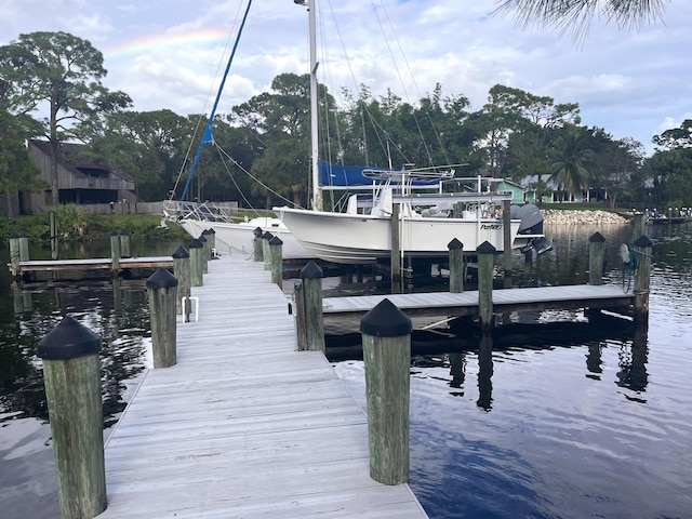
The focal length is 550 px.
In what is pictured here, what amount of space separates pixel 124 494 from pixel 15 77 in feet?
149

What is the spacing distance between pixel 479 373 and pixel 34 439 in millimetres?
7360

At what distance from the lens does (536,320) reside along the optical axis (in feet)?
48.1

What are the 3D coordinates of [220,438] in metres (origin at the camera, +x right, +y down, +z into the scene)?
(-1.18, 1.67, 5.15)

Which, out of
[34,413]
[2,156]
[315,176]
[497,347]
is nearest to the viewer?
[34,413]

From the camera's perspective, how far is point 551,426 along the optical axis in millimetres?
7758

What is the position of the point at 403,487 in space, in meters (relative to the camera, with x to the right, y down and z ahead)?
(0.44, 1.74, 4.21)

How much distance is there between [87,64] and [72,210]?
14152 mm

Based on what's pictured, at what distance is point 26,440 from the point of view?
24.3 ft

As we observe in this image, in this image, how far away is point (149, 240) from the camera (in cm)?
4241

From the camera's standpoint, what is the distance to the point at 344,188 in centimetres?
2195

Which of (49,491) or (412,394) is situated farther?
(412,394)

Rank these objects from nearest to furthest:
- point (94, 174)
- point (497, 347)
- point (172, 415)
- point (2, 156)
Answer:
1. point (172, 415)
2. point (497, 347)
3. point (2, 156)
4. point (94, 174)

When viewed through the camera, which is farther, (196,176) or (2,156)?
(196,176)

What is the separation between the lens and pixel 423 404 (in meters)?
8.66

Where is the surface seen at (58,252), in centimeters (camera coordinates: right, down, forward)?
(-1725, -42, 3316)

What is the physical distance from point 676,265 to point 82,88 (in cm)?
4228

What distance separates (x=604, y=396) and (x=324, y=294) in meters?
11.5

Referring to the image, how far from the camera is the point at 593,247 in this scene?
1441cm

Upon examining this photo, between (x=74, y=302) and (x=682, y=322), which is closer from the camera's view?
(x=682, y=322)

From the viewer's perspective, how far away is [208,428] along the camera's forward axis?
212 inches

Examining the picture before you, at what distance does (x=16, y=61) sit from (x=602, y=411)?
175ft

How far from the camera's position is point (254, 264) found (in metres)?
18.8
